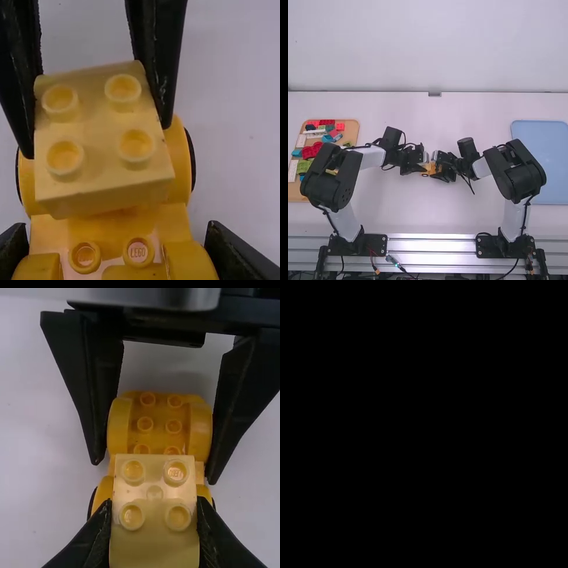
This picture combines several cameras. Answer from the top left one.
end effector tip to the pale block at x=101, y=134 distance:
4 cm
